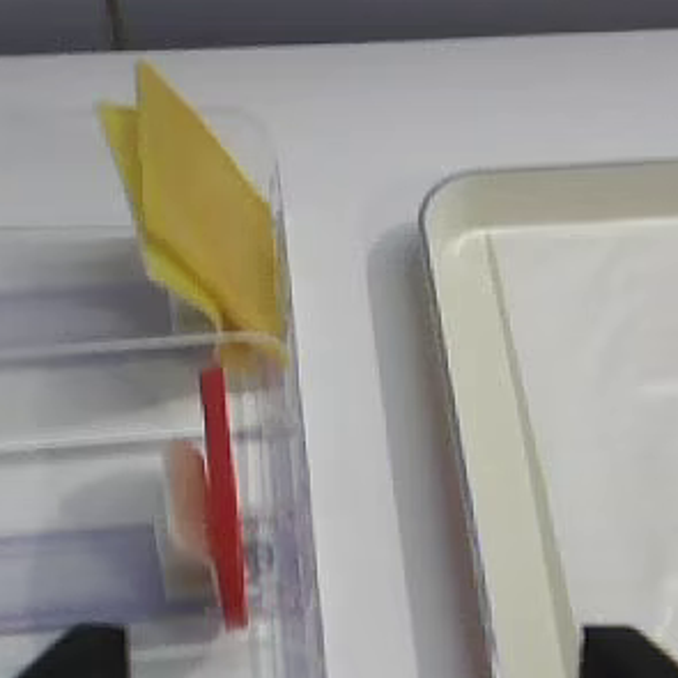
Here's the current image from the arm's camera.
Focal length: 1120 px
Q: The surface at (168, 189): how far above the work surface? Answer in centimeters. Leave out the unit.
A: 7.5
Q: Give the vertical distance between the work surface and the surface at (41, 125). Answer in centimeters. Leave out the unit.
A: 0.0
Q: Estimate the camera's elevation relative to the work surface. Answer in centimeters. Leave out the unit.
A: 37.0
